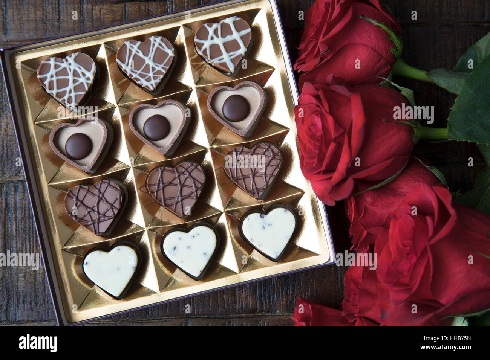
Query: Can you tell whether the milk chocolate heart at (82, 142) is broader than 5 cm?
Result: no
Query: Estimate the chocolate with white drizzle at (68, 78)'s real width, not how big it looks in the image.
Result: 2.9 cm
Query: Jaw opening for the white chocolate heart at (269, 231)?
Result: 2.7 cm
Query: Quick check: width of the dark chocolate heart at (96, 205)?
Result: 3.1 cm
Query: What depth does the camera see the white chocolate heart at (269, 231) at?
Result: 22.1 cm
